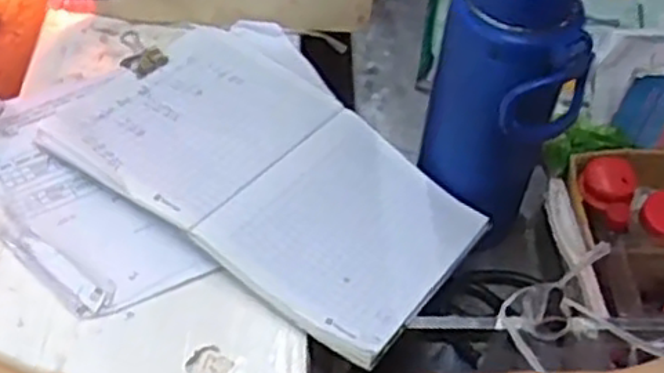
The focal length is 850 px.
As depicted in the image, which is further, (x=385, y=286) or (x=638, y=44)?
(x=638, y=44)

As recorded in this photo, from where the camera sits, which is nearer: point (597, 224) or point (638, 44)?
point (597, 224)

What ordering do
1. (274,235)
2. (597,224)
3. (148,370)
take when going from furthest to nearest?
(597,224) → (274,235) → (148,370)

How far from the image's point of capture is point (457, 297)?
29.17 inches

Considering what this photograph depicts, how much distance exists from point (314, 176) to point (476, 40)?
0.164m

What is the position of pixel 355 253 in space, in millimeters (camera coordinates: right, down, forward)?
(17, 49, 626)

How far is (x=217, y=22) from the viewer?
772 millimetres

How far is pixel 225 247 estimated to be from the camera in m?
0.595

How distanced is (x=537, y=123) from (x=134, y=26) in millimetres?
373

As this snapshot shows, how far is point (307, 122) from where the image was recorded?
2.308 feet

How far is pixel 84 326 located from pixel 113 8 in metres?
0.323

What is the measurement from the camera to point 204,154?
0.656m

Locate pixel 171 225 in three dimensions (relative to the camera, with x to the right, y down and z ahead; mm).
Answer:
(-113, 28, 601)

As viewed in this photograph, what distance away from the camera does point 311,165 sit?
679mm

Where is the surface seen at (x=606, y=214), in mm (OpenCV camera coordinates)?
(219, 23, 684)

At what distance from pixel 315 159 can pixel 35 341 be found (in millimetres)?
255

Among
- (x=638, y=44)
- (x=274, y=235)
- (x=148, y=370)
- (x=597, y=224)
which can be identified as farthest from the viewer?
(x=638, y=44)

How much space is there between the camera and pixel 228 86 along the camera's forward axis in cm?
71.0

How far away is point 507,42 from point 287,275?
225 mm

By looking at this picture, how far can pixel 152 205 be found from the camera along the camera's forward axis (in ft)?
2.000

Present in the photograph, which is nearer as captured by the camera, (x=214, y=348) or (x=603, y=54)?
(x=214, y=348)

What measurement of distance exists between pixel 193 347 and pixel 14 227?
0.527ft

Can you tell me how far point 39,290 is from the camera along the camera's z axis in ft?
1.867
